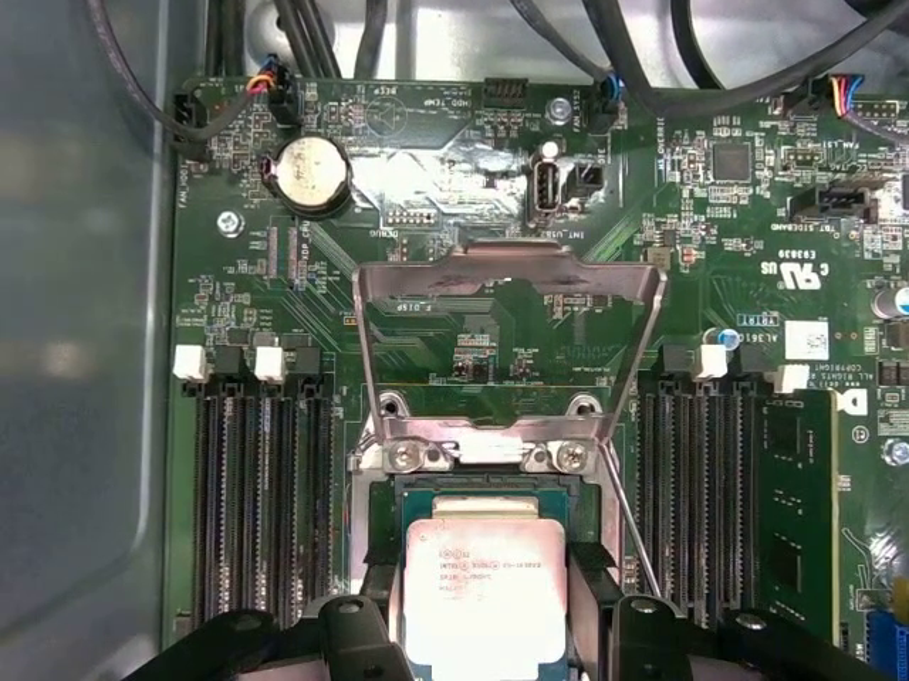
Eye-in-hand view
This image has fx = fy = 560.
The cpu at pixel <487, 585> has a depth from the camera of 0.15 m.
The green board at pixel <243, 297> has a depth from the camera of 0.16 m.
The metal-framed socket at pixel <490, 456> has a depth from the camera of 0.16 m.
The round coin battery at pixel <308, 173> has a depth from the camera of 0.16 m.
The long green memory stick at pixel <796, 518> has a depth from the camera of 0.14 m.
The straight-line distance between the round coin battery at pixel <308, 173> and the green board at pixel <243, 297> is 0.04 m.
